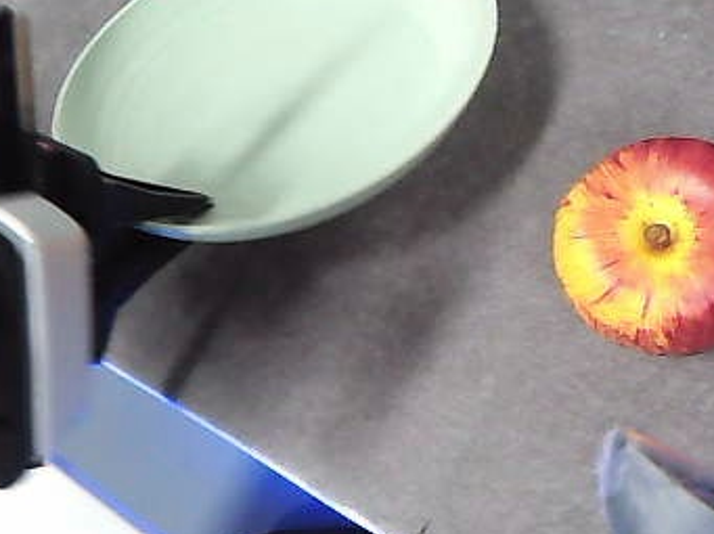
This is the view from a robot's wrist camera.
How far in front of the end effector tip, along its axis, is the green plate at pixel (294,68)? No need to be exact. approximately 0.33 metres
